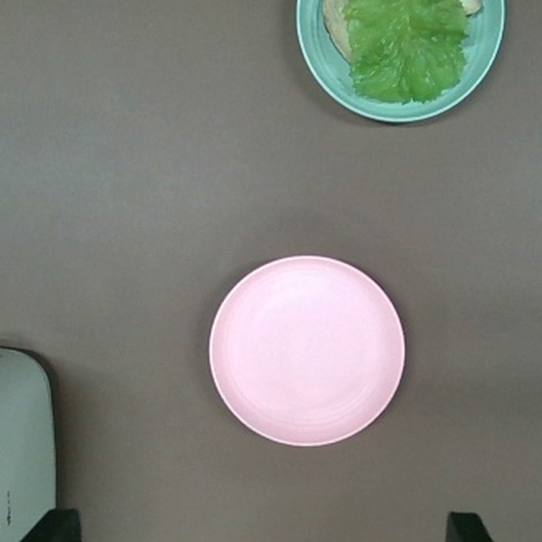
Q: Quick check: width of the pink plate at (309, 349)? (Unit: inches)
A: about 7.9 in
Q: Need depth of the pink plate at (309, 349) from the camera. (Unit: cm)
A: about 65.7 cm
